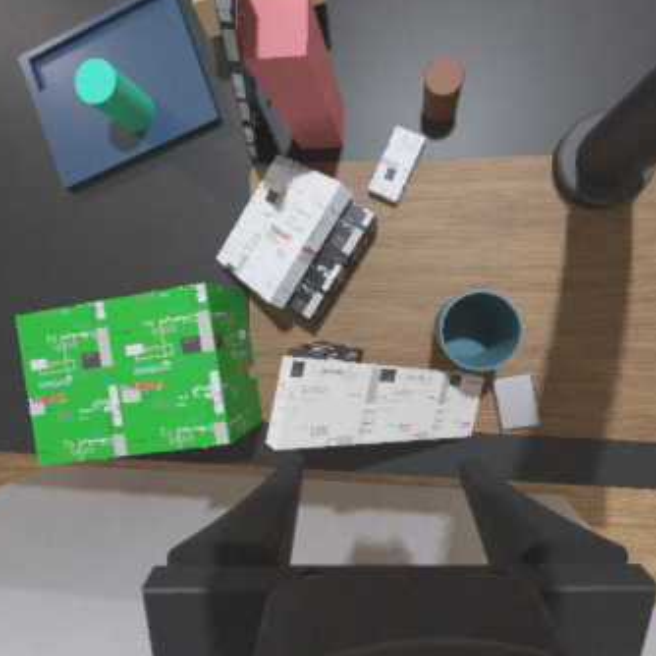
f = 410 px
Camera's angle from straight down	12 deg
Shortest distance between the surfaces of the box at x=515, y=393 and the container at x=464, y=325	26 millimetres
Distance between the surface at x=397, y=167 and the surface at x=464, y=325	177 millimetres
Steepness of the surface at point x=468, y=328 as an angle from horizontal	0 deg
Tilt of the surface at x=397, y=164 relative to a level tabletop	1 deg
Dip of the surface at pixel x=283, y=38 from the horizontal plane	0 deg
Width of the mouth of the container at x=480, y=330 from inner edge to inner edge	62 millimetres
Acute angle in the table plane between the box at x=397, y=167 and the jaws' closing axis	65 deg
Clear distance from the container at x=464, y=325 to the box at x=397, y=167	116 millimetres
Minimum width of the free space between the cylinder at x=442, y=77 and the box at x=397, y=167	23 millimetres
